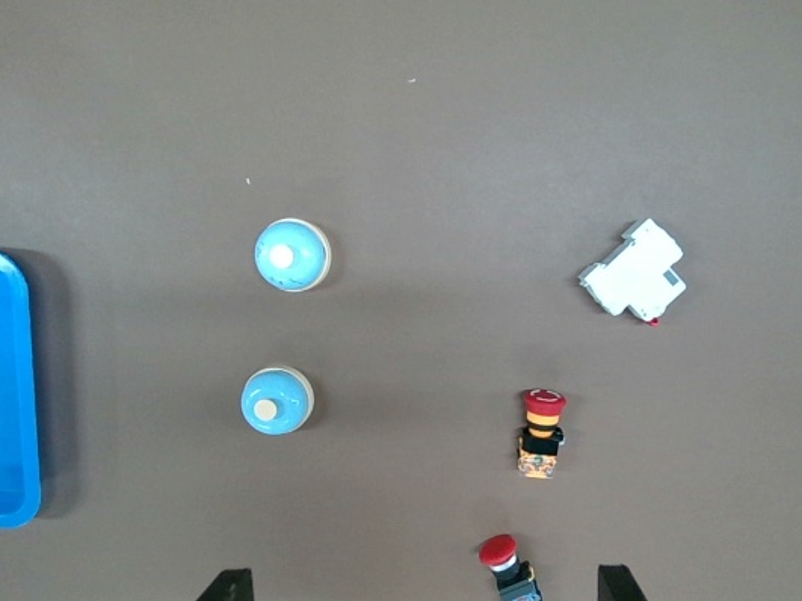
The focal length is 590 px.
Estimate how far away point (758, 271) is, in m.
0.522
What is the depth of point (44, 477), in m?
0.574
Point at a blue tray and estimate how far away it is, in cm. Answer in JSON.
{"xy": [9, 471], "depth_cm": 56.9}
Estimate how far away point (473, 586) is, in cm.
59.1
